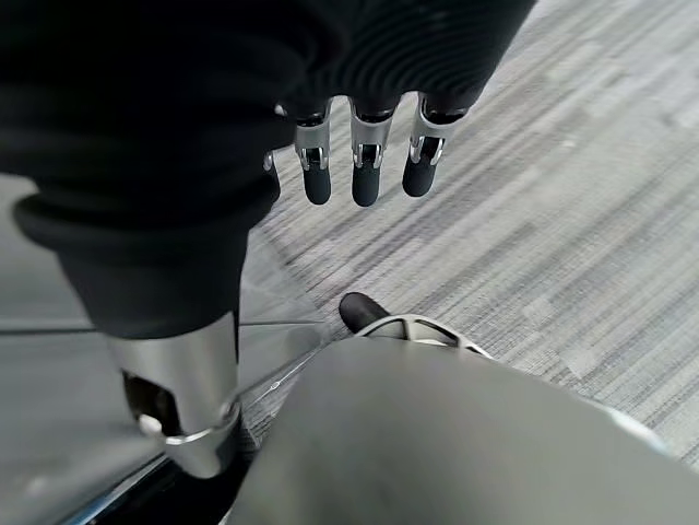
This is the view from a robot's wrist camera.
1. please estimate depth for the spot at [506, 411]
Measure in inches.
About 4.4 inches
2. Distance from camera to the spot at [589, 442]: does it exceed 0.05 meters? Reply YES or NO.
YES
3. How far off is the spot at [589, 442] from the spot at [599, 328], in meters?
About 0.592 meters
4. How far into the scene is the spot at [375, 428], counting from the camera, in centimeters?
About 11.6 centimeters
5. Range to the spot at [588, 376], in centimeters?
About 56.4 centimeters
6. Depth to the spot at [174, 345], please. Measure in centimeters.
About 6.2 centimeters
